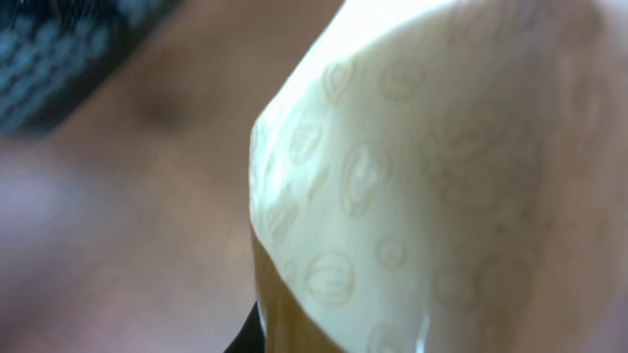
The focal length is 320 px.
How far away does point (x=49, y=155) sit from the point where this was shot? 0.456 m
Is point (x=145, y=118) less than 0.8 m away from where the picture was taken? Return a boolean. true
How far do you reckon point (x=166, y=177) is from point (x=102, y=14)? 0.226 m
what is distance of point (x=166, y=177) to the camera 0.403 m
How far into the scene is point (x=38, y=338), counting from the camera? 0.361 m
